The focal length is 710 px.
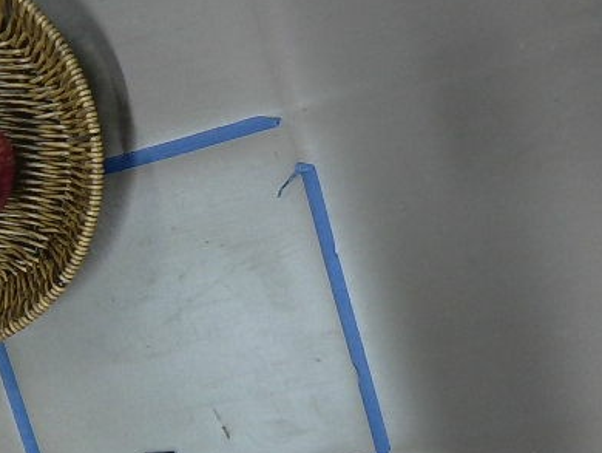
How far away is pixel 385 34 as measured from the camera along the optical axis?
445 millimetres

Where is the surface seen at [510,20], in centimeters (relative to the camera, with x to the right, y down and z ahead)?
(12.9, -12.6, 43.7)

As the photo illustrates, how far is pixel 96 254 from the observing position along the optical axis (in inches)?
18.88

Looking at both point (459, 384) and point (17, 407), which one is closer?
point (459, 384)

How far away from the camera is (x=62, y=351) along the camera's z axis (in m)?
0.489

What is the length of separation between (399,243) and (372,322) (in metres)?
0.055

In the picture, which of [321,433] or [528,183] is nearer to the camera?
[528,183]

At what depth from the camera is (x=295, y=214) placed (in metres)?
0.463

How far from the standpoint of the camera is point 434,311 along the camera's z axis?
1.514ft

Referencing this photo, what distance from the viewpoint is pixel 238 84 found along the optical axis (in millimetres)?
458

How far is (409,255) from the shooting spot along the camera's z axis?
0.459 meters

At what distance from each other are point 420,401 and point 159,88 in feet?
0.870

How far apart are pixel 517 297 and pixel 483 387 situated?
6.4 centimetres

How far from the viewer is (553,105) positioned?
440 millimetres

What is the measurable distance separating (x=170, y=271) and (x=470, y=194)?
20.2cm

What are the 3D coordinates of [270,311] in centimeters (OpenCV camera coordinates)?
(-2.0, 5.6, 47.2)

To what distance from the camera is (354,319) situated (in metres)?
0.467

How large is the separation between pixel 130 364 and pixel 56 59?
20.2cm

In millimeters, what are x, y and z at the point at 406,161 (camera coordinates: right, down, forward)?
(67, -41, 453)

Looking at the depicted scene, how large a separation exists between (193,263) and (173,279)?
17 millimetres

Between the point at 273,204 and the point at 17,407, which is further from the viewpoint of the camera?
the point at 17,407
